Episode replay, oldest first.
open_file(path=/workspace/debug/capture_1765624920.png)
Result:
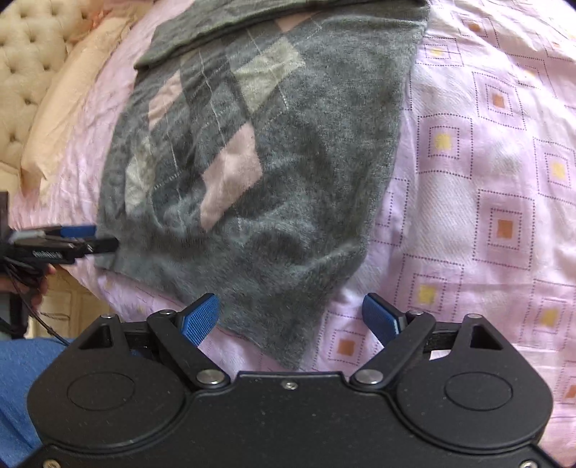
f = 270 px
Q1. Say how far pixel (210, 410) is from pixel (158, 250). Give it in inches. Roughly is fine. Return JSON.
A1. {"estimate_in": 8}

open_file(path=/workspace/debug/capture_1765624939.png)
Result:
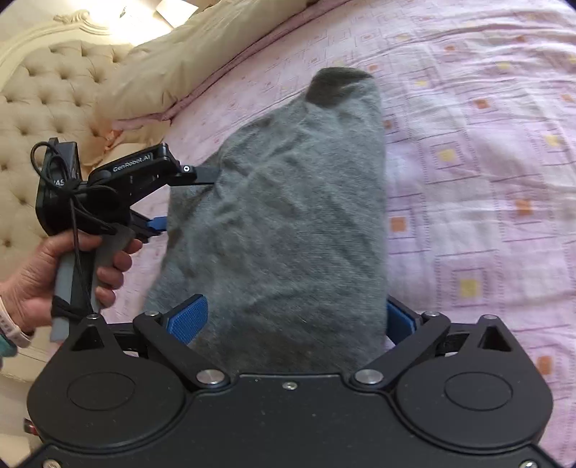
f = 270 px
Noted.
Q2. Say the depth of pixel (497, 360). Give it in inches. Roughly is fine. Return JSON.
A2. {"estimate_in": 2}

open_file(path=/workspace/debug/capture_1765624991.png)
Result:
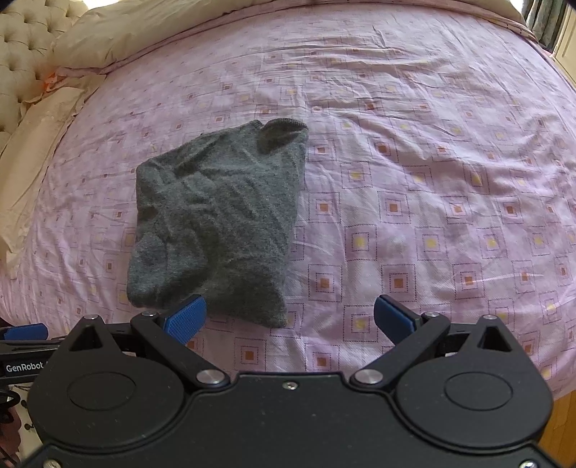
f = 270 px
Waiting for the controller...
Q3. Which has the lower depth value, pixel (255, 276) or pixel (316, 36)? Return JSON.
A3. {"estimate": "pixel (255, 276)"}

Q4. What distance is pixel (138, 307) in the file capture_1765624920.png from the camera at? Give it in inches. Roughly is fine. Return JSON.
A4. {"estimate_in": 9}

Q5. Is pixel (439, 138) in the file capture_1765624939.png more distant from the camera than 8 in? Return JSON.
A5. {"estimate": false}

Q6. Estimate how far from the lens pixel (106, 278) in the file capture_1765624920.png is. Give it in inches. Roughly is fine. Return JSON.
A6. {"estimate_in": 11}

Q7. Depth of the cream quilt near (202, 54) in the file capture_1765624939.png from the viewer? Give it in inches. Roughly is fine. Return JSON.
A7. {"estimate_in": 19}

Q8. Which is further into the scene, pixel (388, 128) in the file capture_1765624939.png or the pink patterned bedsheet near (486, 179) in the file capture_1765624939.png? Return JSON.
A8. {"estimate": "pixel (388, 128) in the file capture_1765624939.png"}

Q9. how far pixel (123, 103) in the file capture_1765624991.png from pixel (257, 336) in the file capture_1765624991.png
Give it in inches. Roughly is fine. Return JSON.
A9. {"estimate_in": 25}

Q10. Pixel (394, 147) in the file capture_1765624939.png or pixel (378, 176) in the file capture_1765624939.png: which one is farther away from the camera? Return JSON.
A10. {"estimate": "pixel (394, 147) in the file capture_1765624939.png"}

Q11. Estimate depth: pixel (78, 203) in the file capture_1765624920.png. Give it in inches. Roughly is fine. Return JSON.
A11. {"estimate_in": 14}

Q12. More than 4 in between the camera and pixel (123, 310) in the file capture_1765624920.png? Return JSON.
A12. {"estimate": true}

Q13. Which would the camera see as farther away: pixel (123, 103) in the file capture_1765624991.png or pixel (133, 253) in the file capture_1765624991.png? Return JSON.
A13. {"estimate": "pixel (123, 103) in the file capture_1765624991.png"}

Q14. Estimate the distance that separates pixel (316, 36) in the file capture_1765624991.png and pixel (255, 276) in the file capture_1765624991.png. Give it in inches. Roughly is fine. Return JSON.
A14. {"estimate_in": 20}

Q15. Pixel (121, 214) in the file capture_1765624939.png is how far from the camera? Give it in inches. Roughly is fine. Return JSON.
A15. {"estimate_in": 8}

